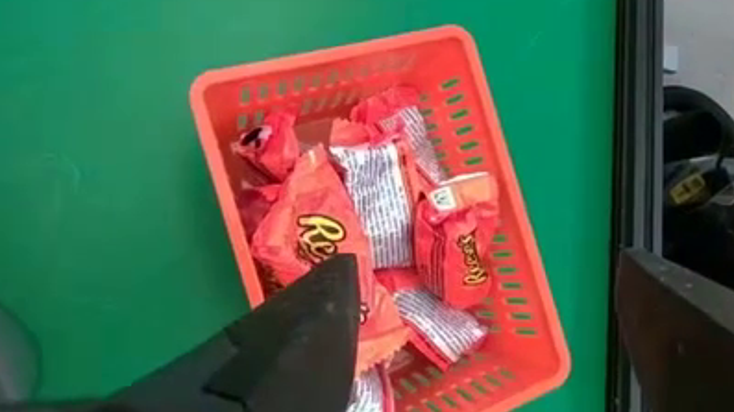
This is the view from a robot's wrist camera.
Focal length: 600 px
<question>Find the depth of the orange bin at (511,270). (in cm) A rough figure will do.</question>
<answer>Close to 25 cm.</answer>
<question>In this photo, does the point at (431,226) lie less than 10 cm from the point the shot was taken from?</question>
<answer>no</answer>
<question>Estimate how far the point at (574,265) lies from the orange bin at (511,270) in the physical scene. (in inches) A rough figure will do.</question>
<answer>Just about 3 in.</answer>
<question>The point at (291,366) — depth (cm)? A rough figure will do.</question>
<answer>It's 7 cm away.</answer>
